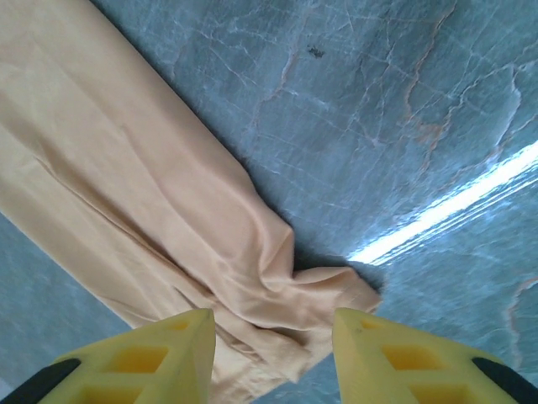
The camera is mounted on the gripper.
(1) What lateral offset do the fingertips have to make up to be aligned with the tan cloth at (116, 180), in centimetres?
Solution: Roughly 11.0 cm left.
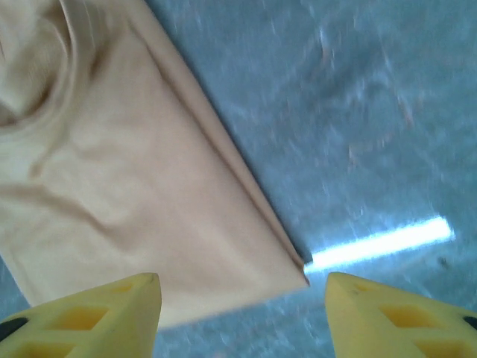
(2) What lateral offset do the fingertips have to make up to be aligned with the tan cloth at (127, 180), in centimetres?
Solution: Roughly 7.3 cm left.
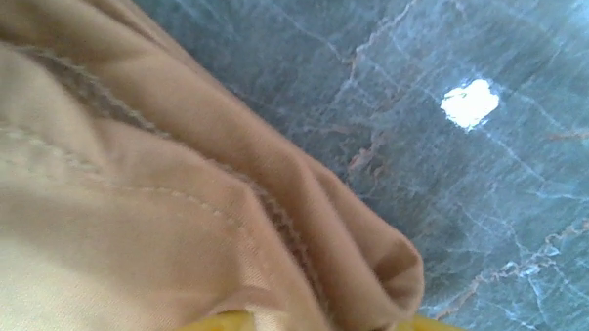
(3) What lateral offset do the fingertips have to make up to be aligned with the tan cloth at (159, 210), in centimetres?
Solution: Roughly 3.2 cm left.
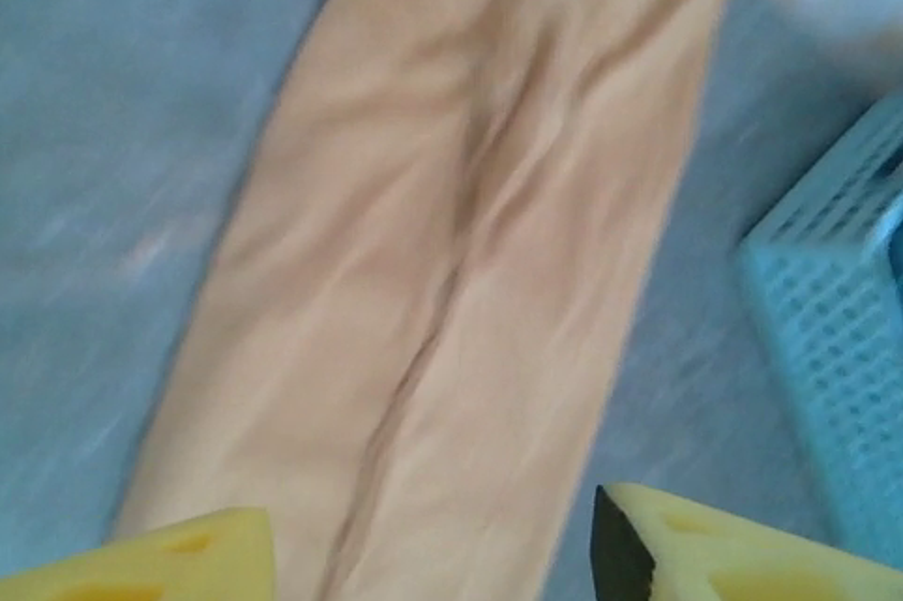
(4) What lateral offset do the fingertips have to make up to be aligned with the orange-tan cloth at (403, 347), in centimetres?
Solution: Roughly 1.2 cm left.
